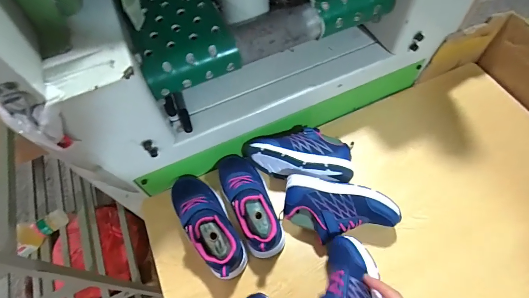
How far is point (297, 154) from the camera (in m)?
0.55
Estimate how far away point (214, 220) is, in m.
0.50
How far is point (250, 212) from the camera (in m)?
0.50
